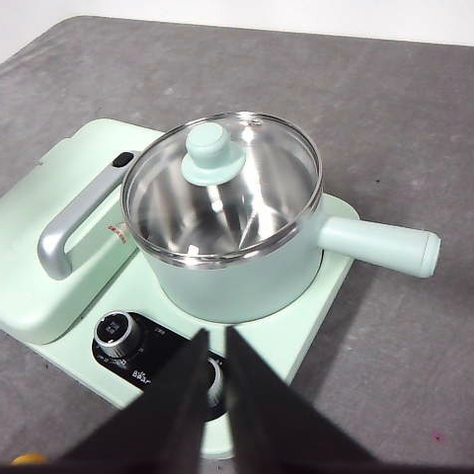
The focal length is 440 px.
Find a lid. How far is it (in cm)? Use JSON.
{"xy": [225, 188], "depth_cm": 32.1}
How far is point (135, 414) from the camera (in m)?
0.079
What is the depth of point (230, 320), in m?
0.358
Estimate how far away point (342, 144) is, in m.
0.544
